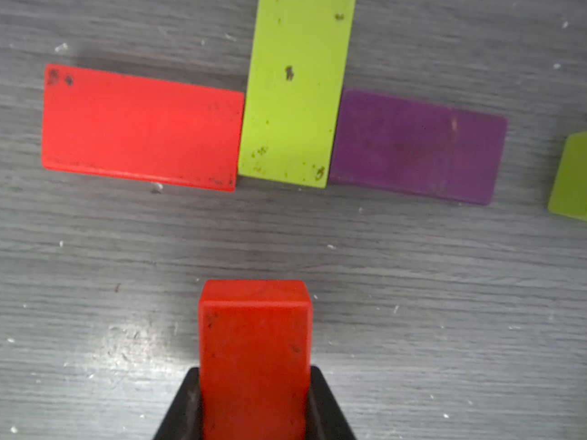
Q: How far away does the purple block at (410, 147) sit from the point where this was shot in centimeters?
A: 10.0 cm.
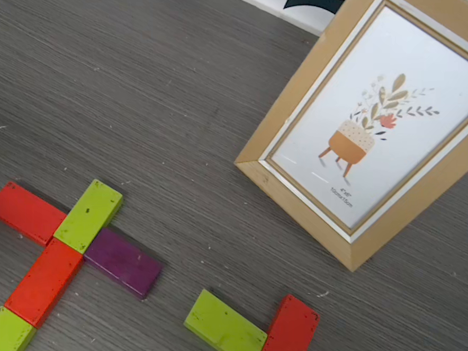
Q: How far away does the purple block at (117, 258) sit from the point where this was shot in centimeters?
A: 28.9 cm.
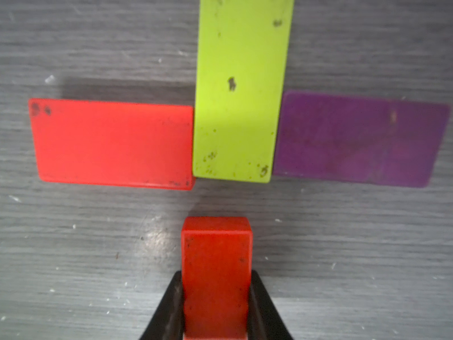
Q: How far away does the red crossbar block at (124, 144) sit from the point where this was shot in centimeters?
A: 7.1 cm.
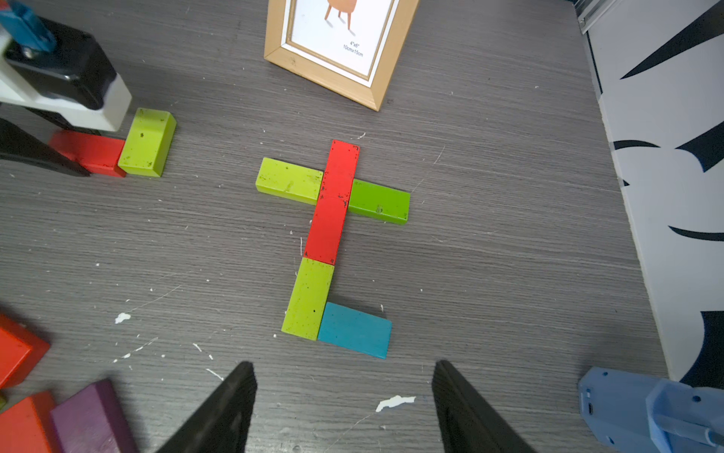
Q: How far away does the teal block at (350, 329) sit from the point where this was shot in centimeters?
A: 20.7 cm.
